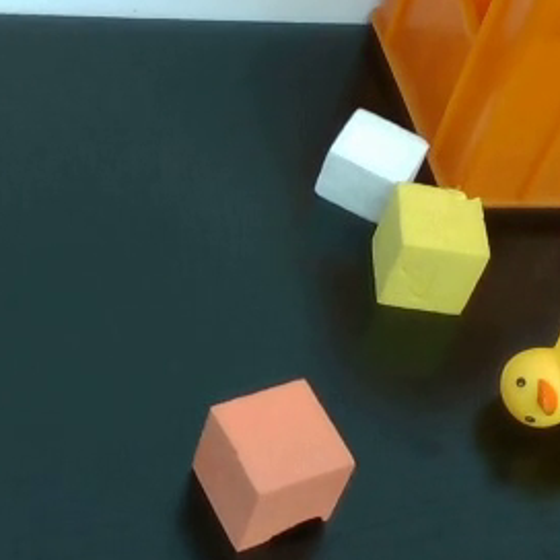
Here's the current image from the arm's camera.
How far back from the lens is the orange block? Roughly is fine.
Maybe 41 cm.
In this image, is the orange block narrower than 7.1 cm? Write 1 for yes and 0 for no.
1
